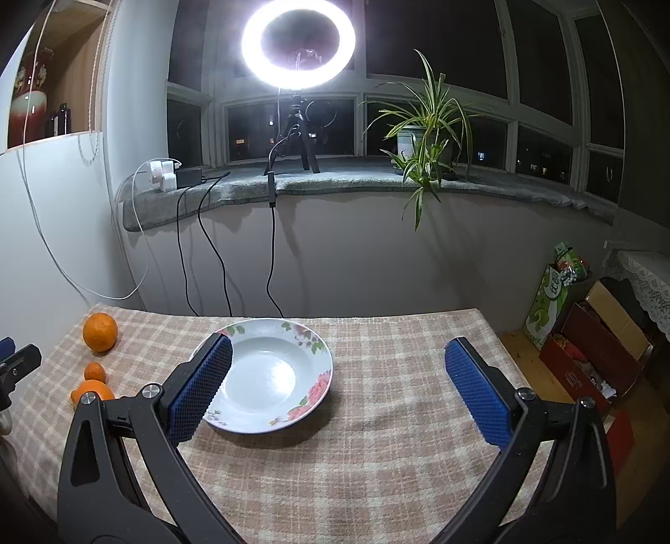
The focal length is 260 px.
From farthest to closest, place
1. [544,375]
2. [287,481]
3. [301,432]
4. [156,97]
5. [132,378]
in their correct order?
[156,97], [544,375], [132,378], [301,432], [287,481]

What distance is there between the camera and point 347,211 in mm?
511

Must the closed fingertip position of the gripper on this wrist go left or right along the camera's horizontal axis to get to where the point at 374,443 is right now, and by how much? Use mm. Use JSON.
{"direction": "right", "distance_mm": 36}

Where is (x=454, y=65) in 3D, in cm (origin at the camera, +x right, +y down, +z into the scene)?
(62.2, -104.8, 94.8)

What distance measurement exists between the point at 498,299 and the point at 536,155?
3.941 ft

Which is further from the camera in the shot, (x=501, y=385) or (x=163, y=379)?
(x=163, y=379)

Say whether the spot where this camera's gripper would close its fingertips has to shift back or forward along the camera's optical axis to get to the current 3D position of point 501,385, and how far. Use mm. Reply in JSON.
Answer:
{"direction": "back", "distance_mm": 62}

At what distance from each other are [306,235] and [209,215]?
0.723 feet

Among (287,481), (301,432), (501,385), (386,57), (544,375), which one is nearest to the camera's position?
(501,385)

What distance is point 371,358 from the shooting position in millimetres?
327

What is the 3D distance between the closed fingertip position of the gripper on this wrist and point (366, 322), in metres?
0.276

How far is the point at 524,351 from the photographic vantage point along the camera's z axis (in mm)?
588

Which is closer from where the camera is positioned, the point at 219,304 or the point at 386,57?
the point at 219,304

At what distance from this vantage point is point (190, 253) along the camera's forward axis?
1.774 ft

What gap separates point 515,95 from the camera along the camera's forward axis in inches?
38.17

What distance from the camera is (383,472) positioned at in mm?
180

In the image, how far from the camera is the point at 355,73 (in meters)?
0.969

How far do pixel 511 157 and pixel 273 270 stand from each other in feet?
4.669

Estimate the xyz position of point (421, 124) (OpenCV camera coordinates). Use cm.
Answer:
(17.9, -29.6, 47.1)

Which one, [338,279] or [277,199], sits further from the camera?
[338,279]

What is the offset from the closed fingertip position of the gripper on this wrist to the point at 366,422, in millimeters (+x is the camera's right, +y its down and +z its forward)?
(30, 132, 107)

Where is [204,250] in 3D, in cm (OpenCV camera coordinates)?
(-30.5, -3.2, 53.8)

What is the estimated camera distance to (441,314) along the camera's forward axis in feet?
1.324

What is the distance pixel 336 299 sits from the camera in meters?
0.603

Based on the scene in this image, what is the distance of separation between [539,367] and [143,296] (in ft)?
3.808

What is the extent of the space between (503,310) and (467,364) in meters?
0.720

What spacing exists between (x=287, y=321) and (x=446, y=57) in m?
1.448
